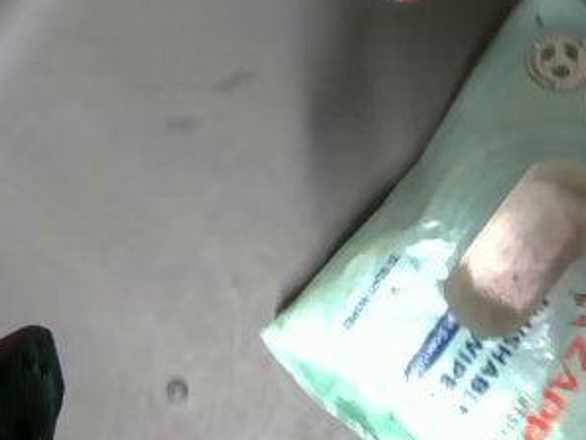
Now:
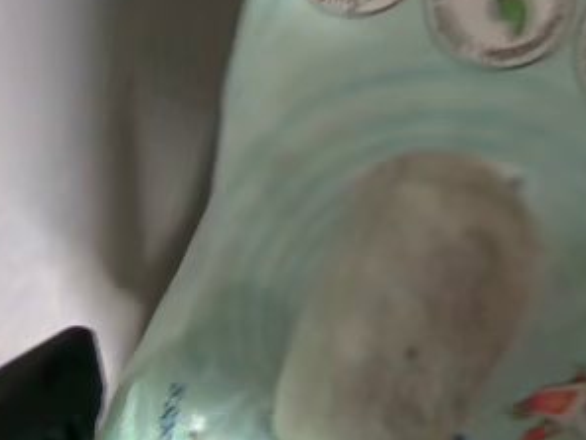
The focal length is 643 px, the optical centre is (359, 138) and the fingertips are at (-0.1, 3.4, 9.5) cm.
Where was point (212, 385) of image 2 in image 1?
[415, 255]
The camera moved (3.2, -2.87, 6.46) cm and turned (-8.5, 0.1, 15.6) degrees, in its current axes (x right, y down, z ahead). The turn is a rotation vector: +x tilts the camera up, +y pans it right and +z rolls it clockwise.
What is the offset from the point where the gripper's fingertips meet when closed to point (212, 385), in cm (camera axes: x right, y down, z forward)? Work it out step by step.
Match in image 1: (415, 255)
Lens distortion: small
Corrected for the turn = (415, 255) rotated by (8.5, -0.1, -15.6) degrees = (429, 141)
Shift in y = 141 - 385 = -244 px
Pixels from centre = 141 - 138 = 3 px
Depth = (focal length × move down - pixels from centre × move ahead) / shift = (643 × (-2.87) - 3 × 6.46) / (-244) = (-1845.41 - 19.38) / (-244) = -1864.79 / (-244) = 7.6 cm
Right of the camera = (x - centre x) × depth / focal length = (212 - 359) × 7.6 / 643 = -1.7 cm
Down from the camera = (y - centre y) × depth / focal length = (385 - 138) × 7.6 / 643 = 2.9 cm
Offset = (right, down, depth) - fingertips = (-1.7, 2.9, 7.6) - (-0.1, 3.4, 9.5) = (-1.6, -0.5, -1.9) cm
Between the fingers? maybe
